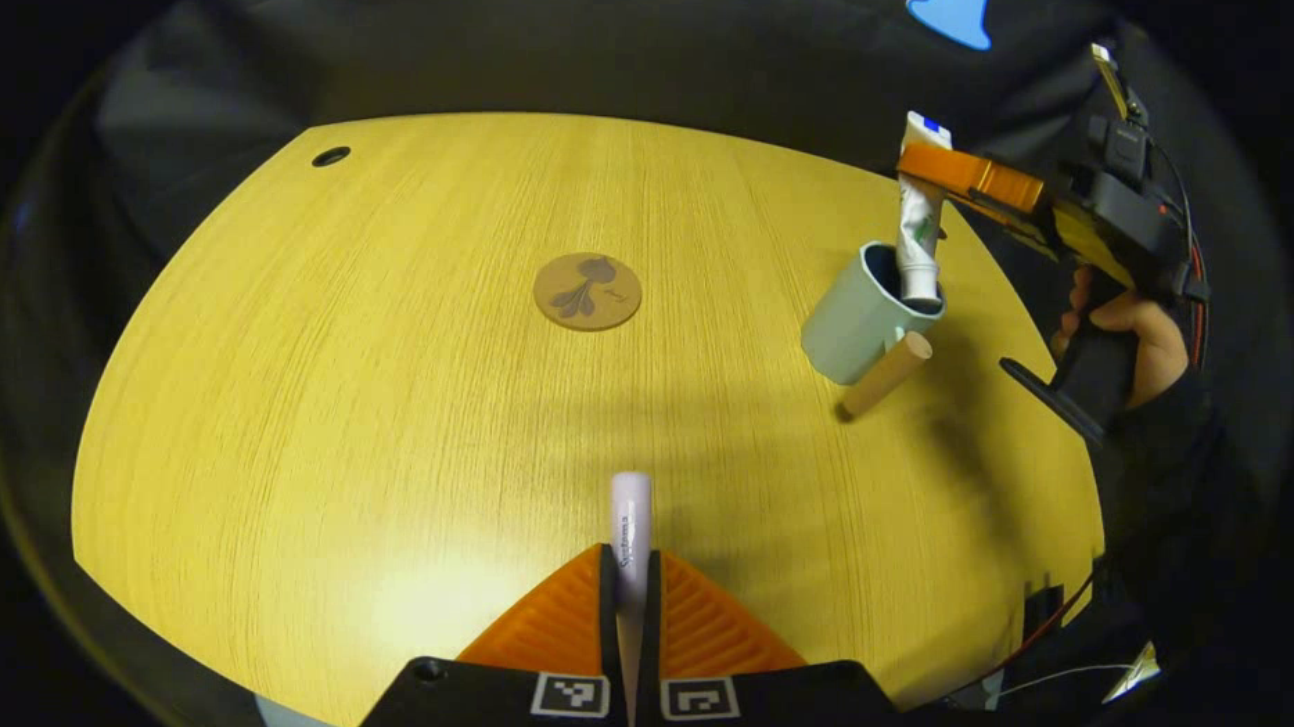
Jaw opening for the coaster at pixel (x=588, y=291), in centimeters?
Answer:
Something like 8.6 cm.
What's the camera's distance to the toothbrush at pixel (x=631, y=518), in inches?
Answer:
It's roughly 5.6 in from the lens.
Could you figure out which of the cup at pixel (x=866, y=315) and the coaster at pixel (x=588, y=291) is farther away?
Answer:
The more distant is the coaster.
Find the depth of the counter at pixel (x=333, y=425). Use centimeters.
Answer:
The depth is 24.4 cm.
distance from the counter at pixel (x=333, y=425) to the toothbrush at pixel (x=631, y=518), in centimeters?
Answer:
I get 22.5 cm.
